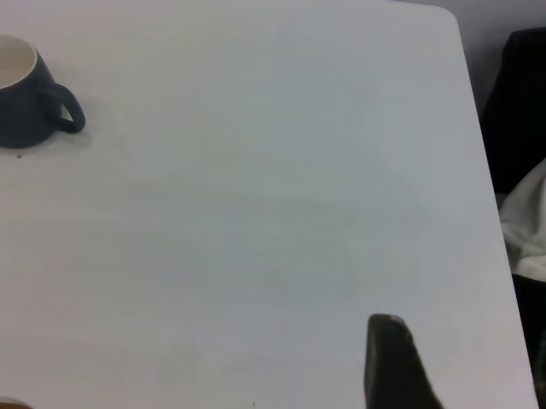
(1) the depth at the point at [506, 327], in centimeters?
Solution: 51.0 cm
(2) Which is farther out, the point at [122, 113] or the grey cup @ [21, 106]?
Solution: the point at [122, 113]
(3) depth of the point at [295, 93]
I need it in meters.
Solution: 0.647 m
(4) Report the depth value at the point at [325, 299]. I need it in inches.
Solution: 20.0 in
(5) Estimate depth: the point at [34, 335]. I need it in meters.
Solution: 0.464 m
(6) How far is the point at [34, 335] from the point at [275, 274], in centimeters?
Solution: 22.5 cm
